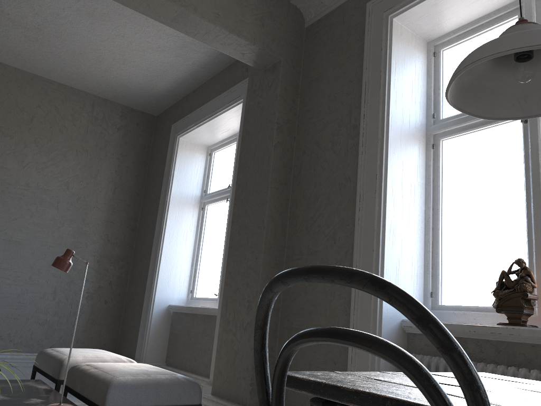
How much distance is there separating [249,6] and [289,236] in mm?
1715

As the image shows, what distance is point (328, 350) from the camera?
2798 mm

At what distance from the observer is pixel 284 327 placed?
316 cm

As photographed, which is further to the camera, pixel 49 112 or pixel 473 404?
pixel 49 112

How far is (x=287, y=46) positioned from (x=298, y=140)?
0.75m

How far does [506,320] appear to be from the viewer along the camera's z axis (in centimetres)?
238

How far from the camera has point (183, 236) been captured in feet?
17.1

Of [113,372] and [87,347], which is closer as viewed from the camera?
[113,372]

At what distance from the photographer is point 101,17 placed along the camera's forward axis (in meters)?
4.15

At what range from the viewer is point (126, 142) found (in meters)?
5.86

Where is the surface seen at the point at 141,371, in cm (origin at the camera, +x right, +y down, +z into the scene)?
(-89, 101, 279)

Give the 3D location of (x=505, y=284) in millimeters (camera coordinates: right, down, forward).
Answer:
(1056, 399, 2302)

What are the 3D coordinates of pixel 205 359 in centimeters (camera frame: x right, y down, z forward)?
(-78, 143, 428)

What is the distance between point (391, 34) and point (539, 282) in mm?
1707

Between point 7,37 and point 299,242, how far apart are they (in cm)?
369

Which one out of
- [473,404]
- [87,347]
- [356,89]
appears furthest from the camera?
[87,347]

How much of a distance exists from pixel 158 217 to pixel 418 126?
329cm

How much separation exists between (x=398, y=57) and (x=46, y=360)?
3.37m

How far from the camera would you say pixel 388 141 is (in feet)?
9.14

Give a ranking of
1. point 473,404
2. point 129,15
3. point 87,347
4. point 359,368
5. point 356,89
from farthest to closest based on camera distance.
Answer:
1. point 87,347
2. point 129,15
3. point 356,89
4. point 359,368
5. point 473,404

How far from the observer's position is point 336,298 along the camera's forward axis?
9.31ft

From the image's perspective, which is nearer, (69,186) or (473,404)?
(473,404)

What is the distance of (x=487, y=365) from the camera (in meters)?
2.15
